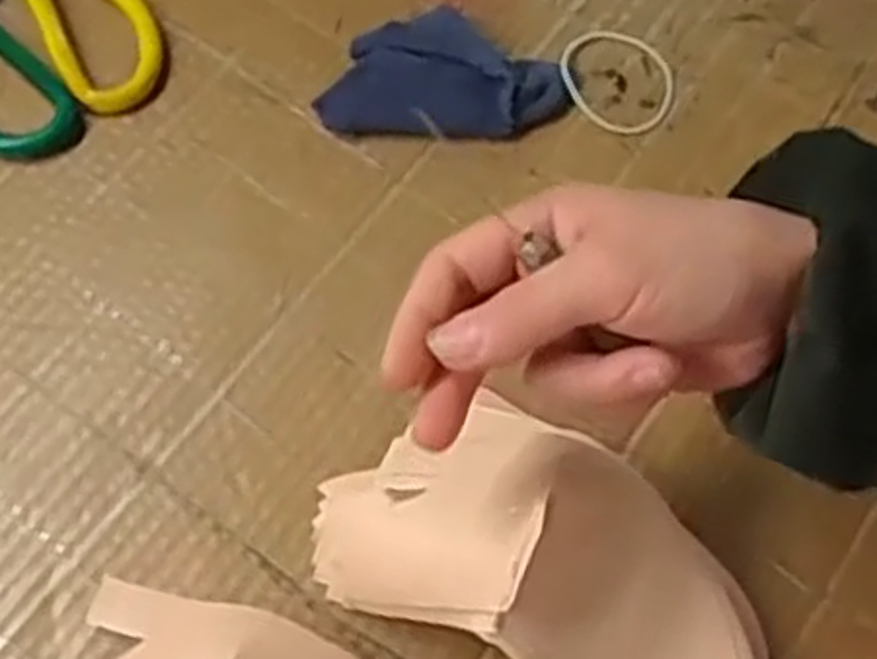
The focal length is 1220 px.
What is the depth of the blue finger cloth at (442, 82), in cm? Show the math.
Edge pixels: (313, 101), (569, 110)
Physical span ≈ 11.7 cm
Span in the image = √((569 - 313)² + (110 - 101)²) = 256 px
Distance from the camera = focal length × physical span / span in the image = 1220 × 11.7 / 256 = 55.8 cm
